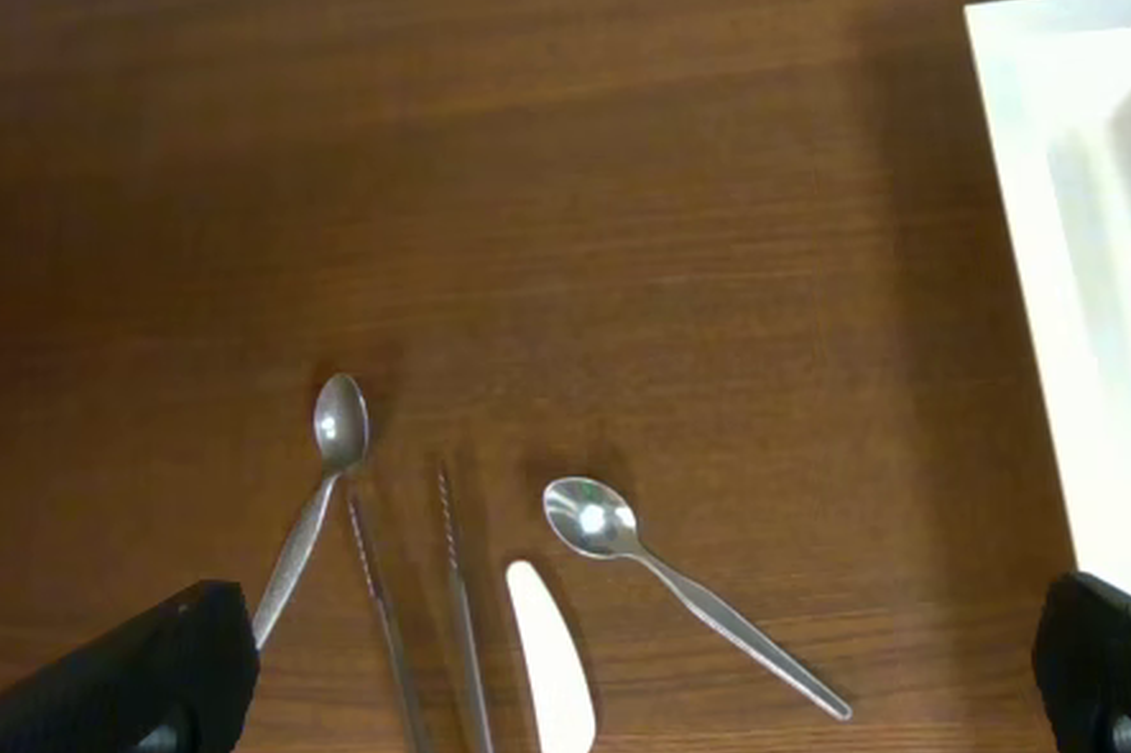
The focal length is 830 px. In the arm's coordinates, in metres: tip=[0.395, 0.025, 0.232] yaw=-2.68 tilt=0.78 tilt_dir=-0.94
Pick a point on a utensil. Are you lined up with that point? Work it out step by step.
Utensil: pixel (588, 514)
Where the gripper would land if it went straight down: (754, 605)
Offset right in the picture ≈ -0.065 m
Offset up in the picture ≈ 0.035 m
Picture right, in the arm's axes = (cos(yaw), sin(yaw)) = (cos(-2.68), sin(-2.68)) = (-0.895, -0.445)
Picture up, in the arm's axes = (-sin(yaw), cos(yaw)) = (0.445, -0.895)
Move = offset right · picture right + offset up · picture up = -0.065 · (-0.895, -0.445) + 0.035 · (0.445, -0.895) = (0.074, -0.002) m
Goal = tip + move = (0.395, 0.025) + (0.074, -0.002) = (0.469, 0.023) m
Length of the move = √(0.074² + (-0.002)²) = 0.074 m
Lined up (within 0.02 m)? 0.074 ≥ 0.02, so no
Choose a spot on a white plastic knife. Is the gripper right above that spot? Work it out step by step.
White plastic knife: pixel (565, 723)
Where the gripper would land if it went straight down: (754, 605)
Offset right in the picture ≈ -0.075 m
Offset up in the picture ≈ -0.044 m
Picture right, in the arm's axes = (cos(yaw), sin(yaw)) = (cos(-2.68), sin(-2.68)) = (-0.895, -0.445)
Picture up, in the arm's axes = (-sin(yaw), cos(yaw)) = (0.445, -0.895)
Move = offset right · picture right + offset up · picture up = -0.075 · (-0.895, -0.445) + (-0.044) · (0.445, -0.895) = (0.048, 0.073) m
Goal = tip + move = (0.395, 0.025) + (0.048, 0.073) = (0.443, 0.098) m
Length of the move = √(0.048² + 0.073²) = 0.087 m
Lined up (within 0.02 m)? 0.087 ≥ 0.02, so no
